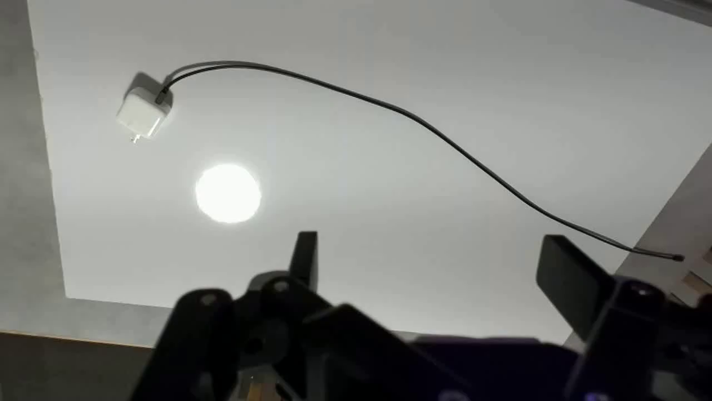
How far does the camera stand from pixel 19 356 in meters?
1.557

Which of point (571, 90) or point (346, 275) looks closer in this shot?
point (571, 90)

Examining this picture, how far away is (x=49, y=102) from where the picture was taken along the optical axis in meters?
0.486

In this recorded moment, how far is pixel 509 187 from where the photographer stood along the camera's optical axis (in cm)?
60.4

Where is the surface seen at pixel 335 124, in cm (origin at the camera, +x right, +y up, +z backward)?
(-2.7, 10.1, -52.9)

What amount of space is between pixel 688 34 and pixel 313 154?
1.625 feet

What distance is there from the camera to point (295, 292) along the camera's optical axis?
112 mm

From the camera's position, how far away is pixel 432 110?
0.531 meters

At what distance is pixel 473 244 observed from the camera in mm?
660

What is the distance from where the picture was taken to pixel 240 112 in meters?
0.510

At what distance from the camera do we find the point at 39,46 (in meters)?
0.455

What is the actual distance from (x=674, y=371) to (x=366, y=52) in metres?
0.442

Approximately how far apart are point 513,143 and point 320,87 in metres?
0.277

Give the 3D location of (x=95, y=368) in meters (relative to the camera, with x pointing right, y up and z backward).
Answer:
(-1.035, -0.660, -1.622)

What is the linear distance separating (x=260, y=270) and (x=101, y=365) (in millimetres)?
1402

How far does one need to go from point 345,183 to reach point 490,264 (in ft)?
0.962

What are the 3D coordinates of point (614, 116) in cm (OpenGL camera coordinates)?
(35.4, 11.8, -56.1)

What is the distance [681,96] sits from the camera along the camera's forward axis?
55.4 centimetres

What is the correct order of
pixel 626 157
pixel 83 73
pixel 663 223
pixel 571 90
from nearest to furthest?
pixel 83 73, pixel 571 90, pixel 626 157, pixel 663 223

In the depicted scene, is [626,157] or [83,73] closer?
[83,73]

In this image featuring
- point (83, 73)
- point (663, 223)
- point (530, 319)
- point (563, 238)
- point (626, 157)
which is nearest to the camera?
point (563, 238)

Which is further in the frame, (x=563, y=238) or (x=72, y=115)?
(x=72, y=115)

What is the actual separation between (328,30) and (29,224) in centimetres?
49.4
